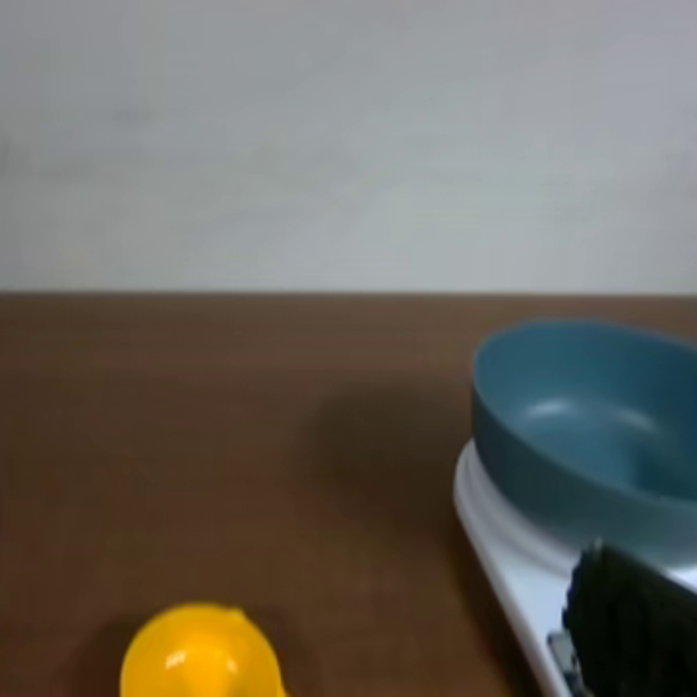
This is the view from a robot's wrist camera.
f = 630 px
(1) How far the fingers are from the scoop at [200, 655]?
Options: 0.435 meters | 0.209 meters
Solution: 0.209 meters
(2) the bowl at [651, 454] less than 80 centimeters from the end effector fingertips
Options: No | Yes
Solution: Yes
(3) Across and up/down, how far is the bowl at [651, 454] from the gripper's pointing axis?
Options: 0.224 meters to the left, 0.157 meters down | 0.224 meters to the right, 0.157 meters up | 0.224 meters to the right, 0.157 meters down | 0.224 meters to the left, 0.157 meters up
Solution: 0.224 meters to the right, 0.157 meters down
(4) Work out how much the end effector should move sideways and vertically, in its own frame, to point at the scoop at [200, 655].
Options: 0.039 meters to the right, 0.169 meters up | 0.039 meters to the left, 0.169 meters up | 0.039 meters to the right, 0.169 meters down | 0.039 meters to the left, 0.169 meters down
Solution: 0.039 meters to the left, 0.169 meters down
